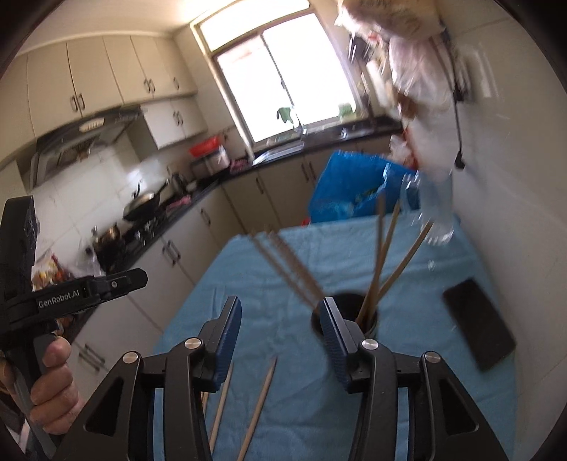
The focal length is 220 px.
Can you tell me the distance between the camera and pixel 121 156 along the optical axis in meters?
1.345

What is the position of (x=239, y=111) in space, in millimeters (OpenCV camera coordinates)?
(-410, -1355, 1883)

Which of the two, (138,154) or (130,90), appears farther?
(138,154)

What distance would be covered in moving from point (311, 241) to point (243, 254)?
0.678 feet

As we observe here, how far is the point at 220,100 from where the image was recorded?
1.741m

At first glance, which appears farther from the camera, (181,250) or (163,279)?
(181,250)

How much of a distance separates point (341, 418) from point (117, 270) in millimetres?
1137

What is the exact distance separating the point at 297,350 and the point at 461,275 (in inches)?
12.82

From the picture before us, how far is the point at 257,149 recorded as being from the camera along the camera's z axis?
6.594 feet

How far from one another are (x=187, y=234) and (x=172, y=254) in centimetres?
19.0

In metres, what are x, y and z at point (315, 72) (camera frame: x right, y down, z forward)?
(0.318, -1.535, 1.467)

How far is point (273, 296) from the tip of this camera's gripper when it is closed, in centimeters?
33.3

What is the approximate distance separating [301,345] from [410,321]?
0.182 meters

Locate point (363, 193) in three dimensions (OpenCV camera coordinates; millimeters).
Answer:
(331, -203, 794)

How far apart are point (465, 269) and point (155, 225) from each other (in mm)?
1519

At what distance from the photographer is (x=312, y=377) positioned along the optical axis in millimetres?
277

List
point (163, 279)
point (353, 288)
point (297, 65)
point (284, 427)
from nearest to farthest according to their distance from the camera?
1. point (284, 427)
2. point (353, 288)
3. point (163, 279)
4. point (297, 65)

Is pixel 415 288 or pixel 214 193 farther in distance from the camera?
pixel 214 193

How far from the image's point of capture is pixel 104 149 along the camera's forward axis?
1.179m

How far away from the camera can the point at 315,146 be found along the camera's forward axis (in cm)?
134.8

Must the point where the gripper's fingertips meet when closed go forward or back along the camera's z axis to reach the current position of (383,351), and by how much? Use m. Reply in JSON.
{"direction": "back", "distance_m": 0.059}

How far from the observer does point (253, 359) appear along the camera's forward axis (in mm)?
338

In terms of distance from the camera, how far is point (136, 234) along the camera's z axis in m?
1.141

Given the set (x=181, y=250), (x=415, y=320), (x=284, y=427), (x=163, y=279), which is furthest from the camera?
(x=181, y=250)

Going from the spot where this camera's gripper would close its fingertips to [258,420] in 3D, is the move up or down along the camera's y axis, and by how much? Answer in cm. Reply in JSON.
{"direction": "down", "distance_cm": 21.7}

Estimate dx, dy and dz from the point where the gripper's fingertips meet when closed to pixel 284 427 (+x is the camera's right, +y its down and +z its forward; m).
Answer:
(0.006, 0.212, 0.090)

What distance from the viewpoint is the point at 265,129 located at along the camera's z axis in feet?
6.426
